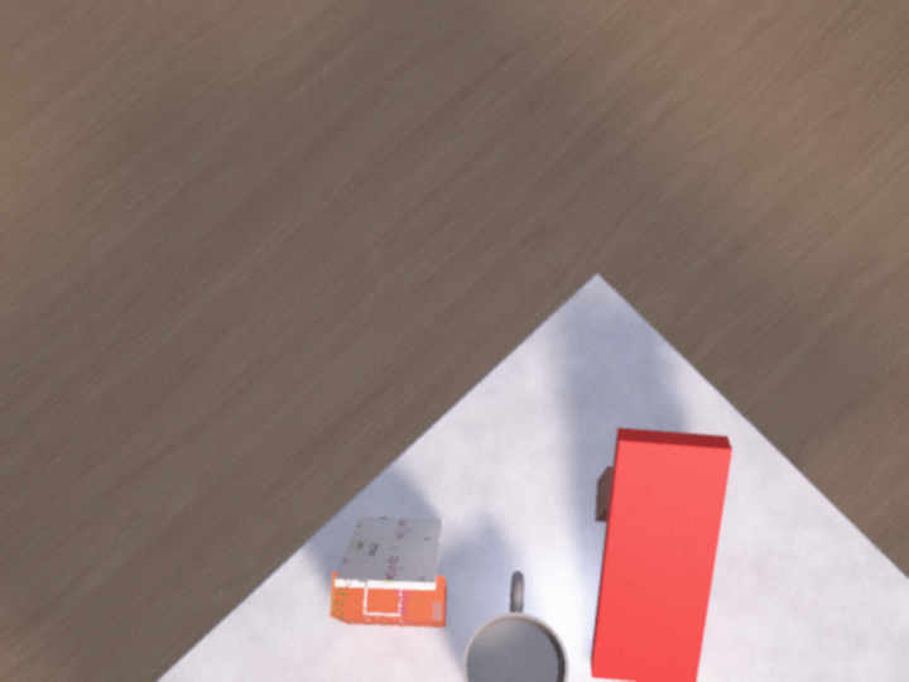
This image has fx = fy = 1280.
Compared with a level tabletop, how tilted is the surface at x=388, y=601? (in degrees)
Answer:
0
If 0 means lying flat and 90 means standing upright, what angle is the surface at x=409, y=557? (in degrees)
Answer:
70
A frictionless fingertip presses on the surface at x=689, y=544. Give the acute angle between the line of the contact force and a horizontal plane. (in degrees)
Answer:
55
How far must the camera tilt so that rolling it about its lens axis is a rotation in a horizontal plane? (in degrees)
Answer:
15
